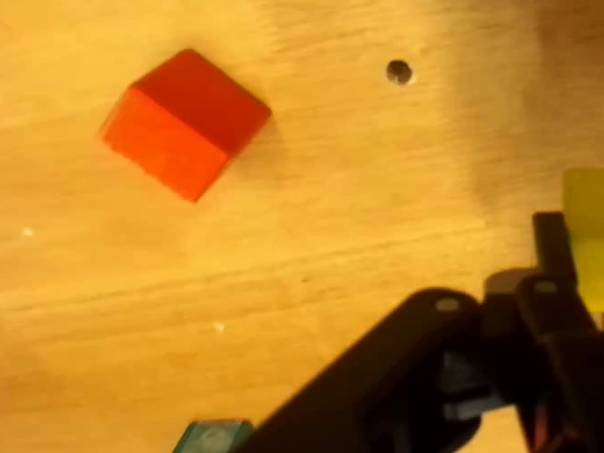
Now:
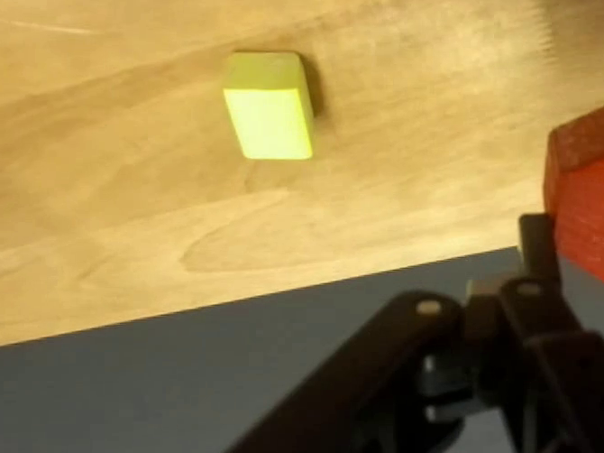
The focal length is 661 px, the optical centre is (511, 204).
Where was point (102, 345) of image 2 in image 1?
out of view
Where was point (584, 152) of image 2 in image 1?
moved
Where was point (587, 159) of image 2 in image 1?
moved
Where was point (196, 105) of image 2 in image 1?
out of view
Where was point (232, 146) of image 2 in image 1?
out of view
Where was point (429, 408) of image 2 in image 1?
on the gripper
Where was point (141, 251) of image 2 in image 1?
out of view
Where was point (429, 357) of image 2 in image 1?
on the gripper
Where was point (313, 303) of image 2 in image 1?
out of view
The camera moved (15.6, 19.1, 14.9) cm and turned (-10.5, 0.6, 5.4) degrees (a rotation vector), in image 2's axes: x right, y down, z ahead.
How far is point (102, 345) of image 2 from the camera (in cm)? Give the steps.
Same point in image 1: out of view, so can't triangulate
Depth by eye ≈ 47.3 cm
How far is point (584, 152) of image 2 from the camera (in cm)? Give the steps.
Same point in image 1: it moved, so can't triangulate
Depth by eye ≈ 15.9 cm
